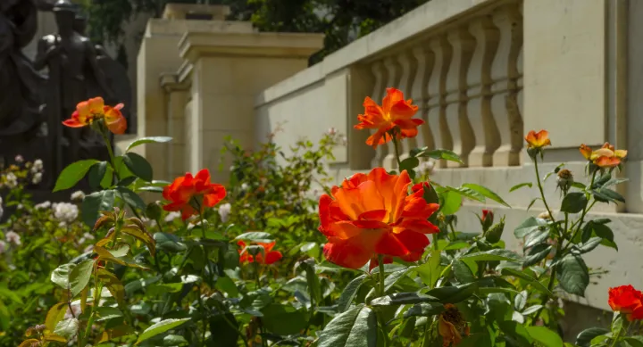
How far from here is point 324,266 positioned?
1882 mm

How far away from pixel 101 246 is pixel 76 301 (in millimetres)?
527

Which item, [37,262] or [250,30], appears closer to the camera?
[37,262]

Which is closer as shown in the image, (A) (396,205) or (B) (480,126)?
(A) (396,205)

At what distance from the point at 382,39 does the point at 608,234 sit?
3.67 m

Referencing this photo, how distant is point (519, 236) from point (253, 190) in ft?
12.8

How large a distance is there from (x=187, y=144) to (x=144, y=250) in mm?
9058

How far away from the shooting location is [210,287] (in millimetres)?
2445

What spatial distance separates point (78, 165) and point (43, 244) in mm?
1790

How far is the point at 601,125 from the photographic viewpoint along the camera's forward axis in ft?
11.3

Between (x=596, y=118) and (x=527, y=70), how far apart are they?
588 millimetres

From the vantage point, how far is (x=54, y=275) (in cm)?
162

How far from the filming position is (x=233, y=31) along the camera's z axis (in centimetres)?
958

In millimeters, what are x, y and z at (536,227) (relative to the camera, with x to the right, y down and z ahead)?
(528, 132, 2273)

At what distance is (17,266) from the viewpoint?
410 cm

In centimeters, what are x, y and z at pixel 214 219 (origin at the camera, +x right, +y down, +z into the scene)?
(-52, 22, 447)

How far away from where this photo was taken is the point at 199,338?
249 centimetres

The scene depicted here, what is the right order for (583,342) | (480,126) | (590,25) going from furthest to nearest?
(480,126) → (590,25) → (583,342)

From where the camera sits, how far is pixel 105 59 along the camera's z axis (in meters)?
14.0

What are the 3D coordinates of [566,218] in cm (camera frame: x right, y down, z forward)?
(60, 11, 226)

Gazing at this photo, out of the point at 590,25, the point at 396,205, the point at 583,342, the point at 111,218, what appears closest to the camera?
the point at 396,205

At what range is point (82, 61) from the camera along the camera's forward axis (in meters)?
12.9
